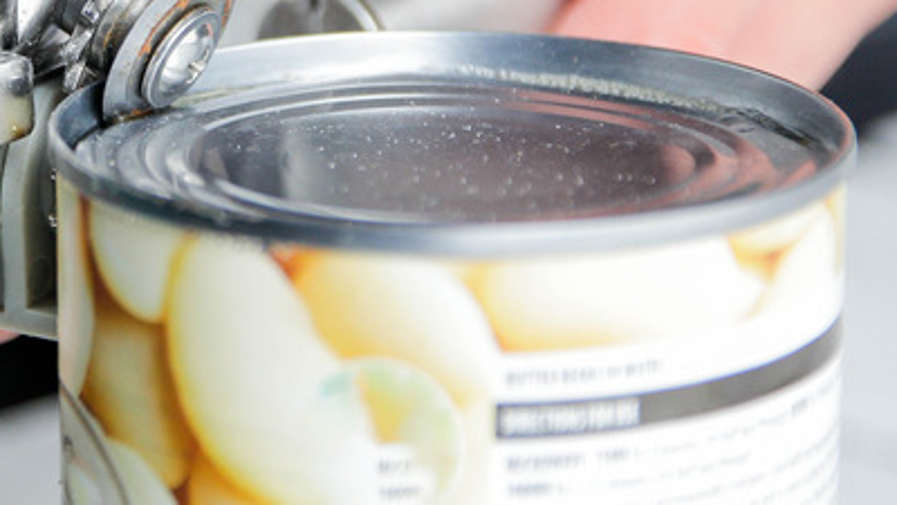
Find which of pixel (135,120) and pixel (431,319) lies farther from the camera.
pixel (135,120)
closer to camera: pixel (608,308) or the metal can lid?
pixel (608,308)
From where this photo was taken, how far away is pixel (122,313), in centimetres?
about 22.9 centimeters
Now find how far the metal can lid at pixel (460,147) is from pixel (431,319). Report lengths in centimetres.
about 3.7 centimeters
